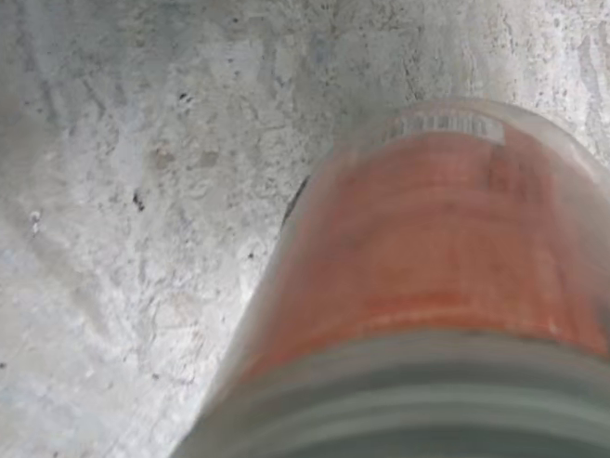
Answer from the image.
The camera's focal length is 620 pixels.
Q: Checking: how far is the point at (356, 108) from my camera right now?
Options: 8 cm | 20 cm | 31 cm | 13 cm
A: 20 cm
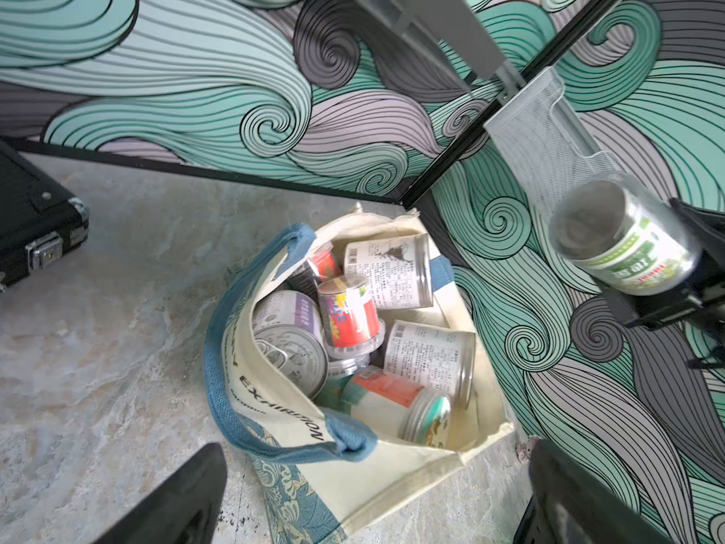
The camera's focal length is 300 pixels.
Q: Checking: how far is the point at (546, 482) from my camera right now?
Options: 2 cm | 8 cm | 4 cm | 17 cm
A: 8 cm
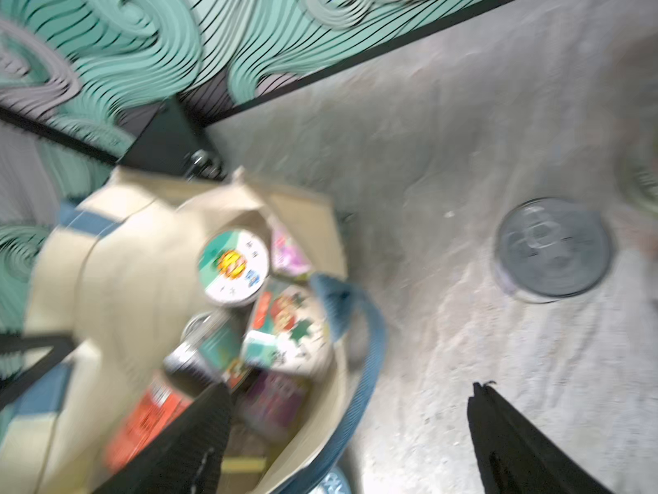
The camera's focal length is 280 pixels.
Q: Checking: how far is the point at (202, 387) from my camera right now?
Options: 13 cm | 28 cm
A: 28 cm
